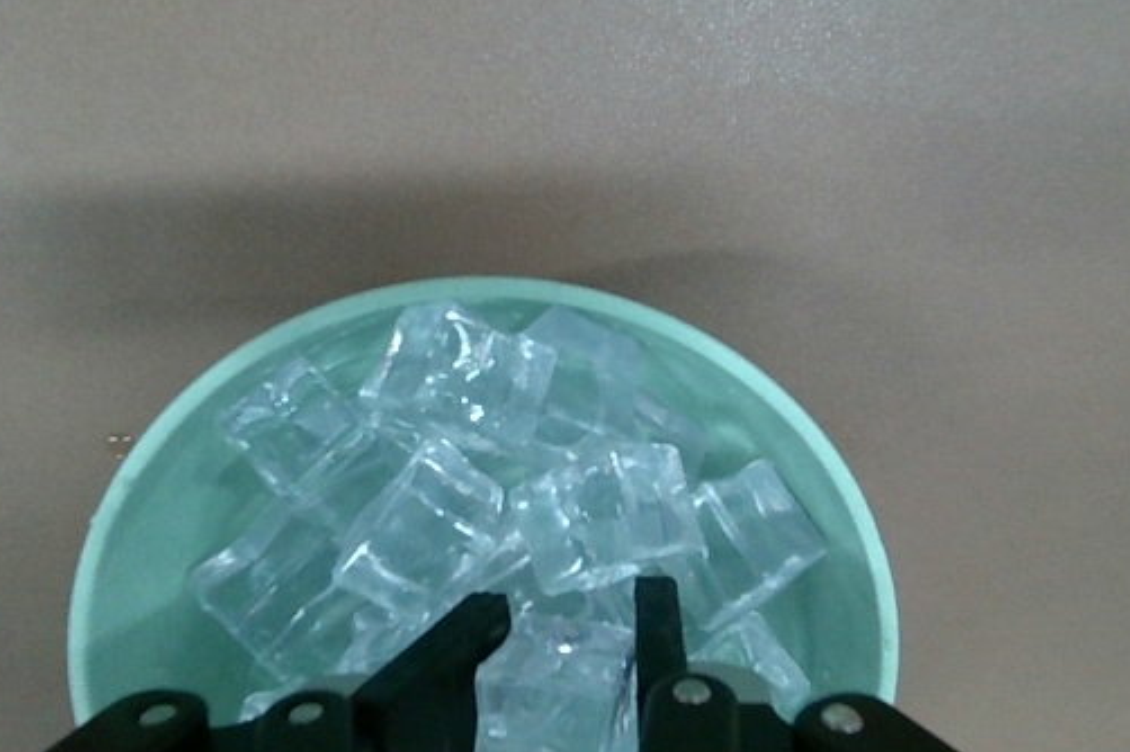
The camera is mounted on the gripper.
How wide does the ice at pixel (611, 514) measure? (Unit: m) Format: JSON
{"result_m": 0.032}

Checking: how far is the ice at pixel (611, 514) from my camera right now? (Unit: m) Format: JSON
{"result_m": 0.162}

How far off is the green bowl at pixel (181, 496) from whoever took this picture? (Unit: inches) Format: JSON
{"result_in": 5.8}

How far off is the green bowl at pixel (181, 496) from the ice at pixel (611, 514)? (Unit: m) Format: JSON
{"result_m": 0.075}

